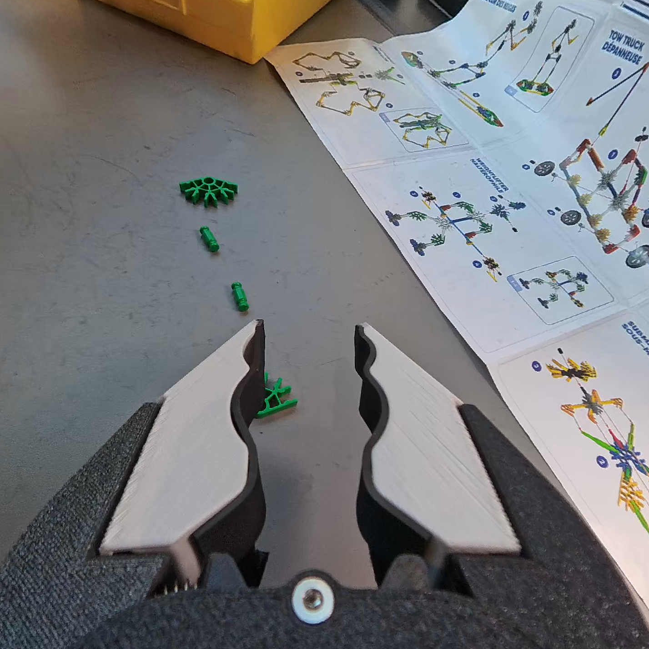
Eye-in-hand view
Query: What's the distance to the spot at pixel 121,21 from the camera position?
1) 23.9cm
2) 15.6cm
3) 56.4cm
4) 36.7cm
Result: 4)
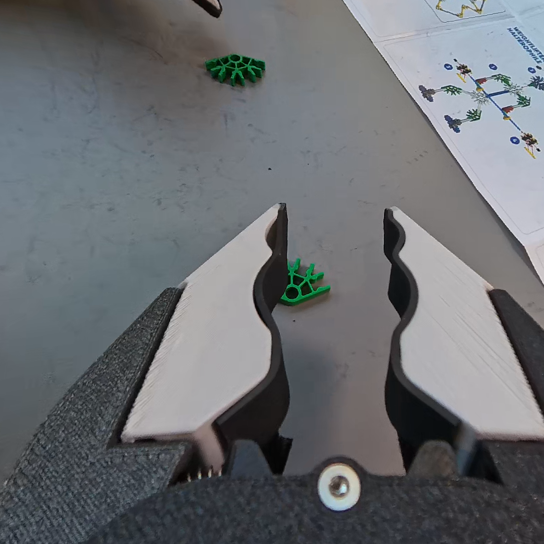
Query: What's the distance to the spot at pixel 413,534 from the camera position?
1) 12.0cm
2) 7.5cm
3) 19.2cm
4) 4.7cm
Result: 4)
